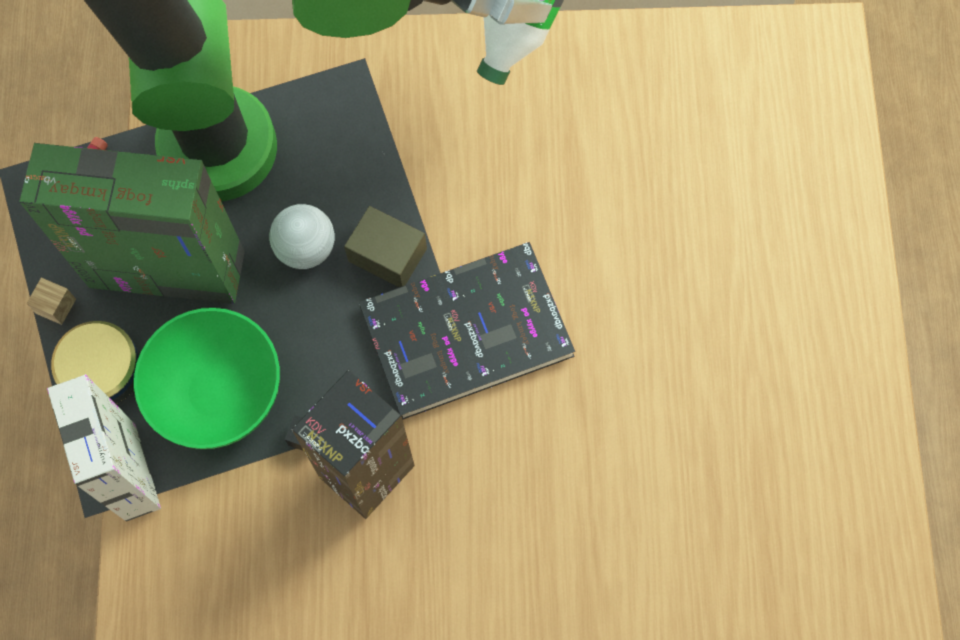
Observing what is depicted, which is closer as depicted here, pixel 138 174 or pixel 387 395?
pixel 138 174

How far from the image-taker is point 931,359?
7.360 feet

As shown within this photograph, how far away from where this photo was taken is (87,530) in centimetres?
217.6

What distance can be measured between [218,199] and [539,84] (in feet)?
1.306

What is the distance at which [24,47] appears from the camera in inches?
96.53

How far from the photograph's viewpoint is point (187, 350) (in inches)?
56.57

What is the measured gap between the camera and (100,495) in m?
1.284

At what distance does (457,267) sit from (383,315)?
0.092 m

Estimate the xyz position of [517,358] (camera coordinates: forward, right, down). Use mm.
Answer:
(1423, 38, 39)

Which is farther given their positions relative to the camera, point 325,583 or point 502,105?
point 502,105

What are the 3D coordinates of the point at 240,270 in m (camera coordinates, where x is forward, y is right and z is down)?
(1.475, -0.251, -0.052)

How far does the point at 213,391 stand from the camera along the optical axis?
1432mm

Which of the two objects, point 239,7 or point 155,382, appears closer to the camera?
point 155,382

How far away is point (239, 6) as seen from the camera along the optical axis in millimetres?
1942

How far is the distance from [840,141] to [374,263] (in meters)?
0.521

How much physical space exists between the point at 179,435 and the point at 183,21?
16.08 inches

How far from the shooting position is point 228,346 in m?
1.441

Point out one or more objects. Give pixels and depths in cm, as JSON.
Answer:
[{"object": "book", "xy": [466, 330], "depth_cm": 143.4}]
